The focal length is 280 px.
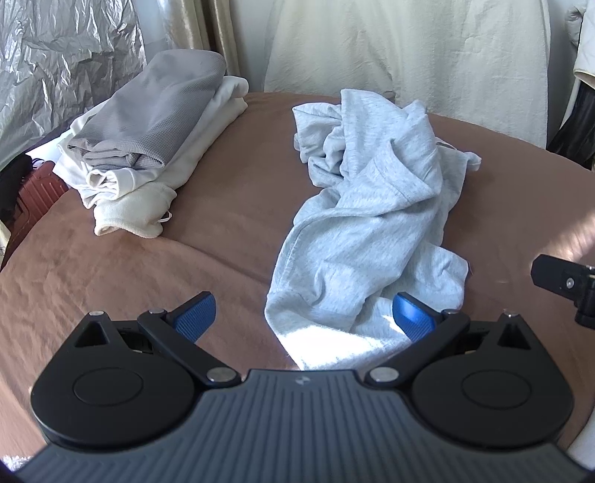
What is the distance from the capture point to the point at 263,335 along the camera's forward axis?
0.211 m

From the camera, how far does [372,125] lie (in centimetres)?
26.7

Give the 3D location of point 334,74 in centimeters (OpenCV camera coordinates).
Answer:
(7.9, -41.7, 58.0)

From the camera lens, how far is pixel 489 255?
0.240 m

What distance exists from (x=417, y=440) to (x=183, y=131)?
1.192 feet

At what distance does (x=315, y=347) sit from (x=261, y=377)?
0.121 m

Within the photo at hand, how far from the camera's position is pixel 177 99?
296mm

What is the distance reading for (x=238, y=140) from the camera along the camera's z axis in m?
0.390

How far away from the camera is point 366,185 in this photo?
230mm

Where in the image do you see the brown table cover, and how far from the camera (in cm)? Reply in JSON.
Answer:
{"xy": [148, 268], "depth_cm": 25.8}

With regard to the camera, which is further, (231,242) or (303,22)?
(303,22)

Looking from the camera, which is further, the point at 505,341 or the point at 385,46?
the point at 385,46

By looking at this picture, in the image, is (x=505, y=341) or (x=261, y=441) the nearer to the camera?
(x=261, y=441)

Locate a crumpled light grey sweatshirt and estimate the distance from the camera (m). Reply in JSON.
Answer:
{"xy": [376, 207], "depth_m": 0.216}

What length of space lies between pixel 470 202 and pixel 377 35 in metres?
0.466

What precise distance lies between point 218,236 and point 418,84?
1.838 ft

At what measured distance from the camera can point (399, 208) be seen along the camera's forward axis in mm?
213

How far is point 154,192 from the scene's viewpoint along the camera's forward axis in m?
0.278

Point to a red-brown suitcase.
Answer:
(37,193)

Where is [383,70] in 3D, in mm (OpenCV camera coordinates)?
(191, -409, 532)
